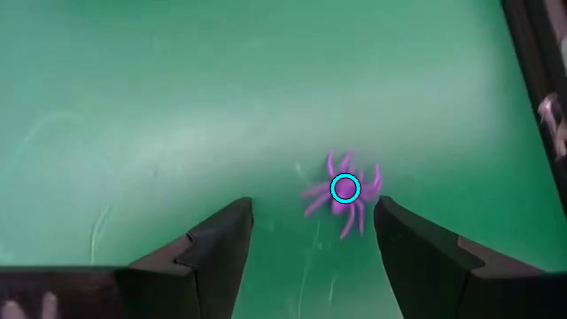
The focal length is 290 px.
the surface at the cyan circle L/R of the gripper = Right.
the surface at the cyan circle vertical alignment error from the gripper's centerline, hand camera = Up by 5 mm.
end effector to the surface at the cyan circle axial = 8 mm.
